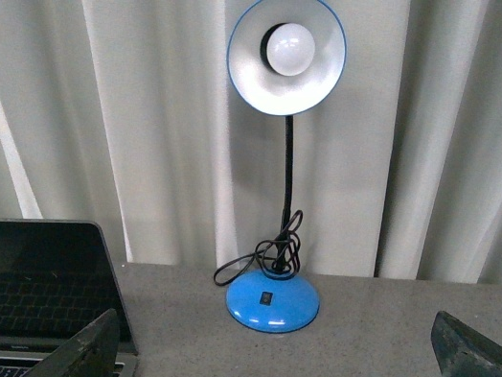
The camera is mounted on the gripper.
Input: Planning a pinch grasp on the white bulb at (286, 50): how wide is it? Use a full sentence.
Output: The white bulb at (286, 50) has a width of 48 mm.
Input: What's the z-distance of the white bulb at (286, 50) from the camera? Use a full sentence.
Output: The estimated depth of the white bulb at (286, 50) from the camera is 372 mm.
